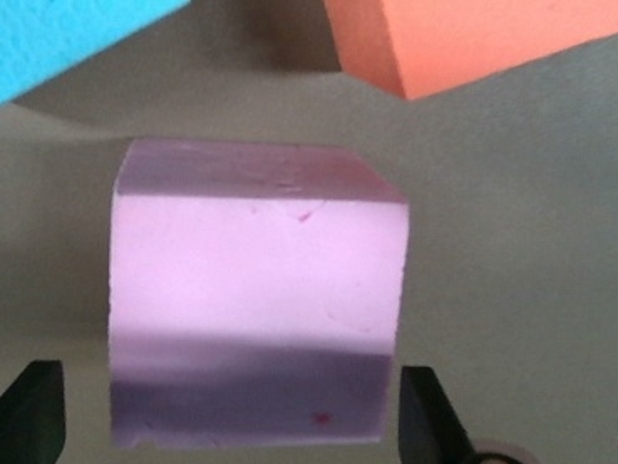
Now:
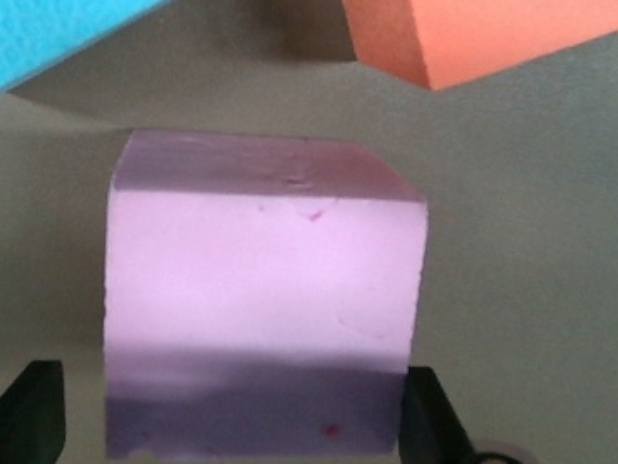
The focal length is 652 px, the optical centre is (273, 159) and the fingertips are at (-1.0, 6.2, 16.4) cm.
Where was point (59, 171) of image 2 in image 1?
[60, 177]
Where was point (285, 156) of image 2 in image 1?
[277, 162]
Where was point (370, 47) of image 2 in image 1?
[354, 59]
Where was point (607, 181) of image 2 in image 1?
[582, 185]
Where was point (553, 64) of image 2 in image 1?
[528, 74]
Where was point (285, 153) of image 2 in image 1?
[277, 159]
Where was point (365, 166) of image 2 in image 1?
[351, 171]
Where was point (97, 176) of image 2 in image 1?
[96, 181]
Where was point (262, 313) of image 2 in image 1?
[256, 308]
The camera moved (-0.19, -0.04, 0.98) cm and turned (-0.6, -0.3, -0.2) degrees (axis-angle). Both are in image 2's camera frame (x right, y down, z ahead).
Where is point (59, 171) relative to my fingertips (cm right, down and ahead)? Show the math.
In image 1: (60, 177)
Lens distortion: small
With the camera's turn undone = (60, 177) rotated by (0.6, 0.3, 0.2) degrees = (64, 169)
Parallax in x = 64 - 59 = 5 px, too small to triangulate
Depth ~ 18.0 cm
Right of the camera = (x - centre x) * depth / focal length = (59 - 273) * 18.0 / 652 = -5.9 cm
Down from the camera = (y - centre y) * depth / focal length = (171 - 159) * 18.0 / 652 = 0.3 cm
From the fingertips = (right, down, depth) - fingertips = (-5.9, 0.3, 18.0) - (-1.0, 6.2, 16.4) = (-4.9, -5.9, 1.6) cm
Is that point where the fingertips would close? no
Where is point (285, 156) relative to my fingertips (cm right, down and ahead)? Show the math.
In image 1: (277, 162)
Lens distortion: small
With the camera's turn undone = (277, 162) rotated by (0.6, 0.3, 0.2) degrees = (280, 155)
Parallax in x = 280 - 285 = -5 px, too small to triangulate
Depth ~ 16.4 cm
Right of the camera = (x - centre x) * depth / focal length = (285 - 273) * 16.4 / 652 = 0.3 cm
Down from the camera = (y - centre y) * depth / focal length = (156 - 159) * 16.4 / 652 = -0.1 cm
From the fingertips = (right, down, depth) - fingertips = (0.3, -0.1, 16.4) - (-1.0, 6.2, 16.4) = (1.3, -6.3, 0.0) cm
Is that point where the fingertips would close? no
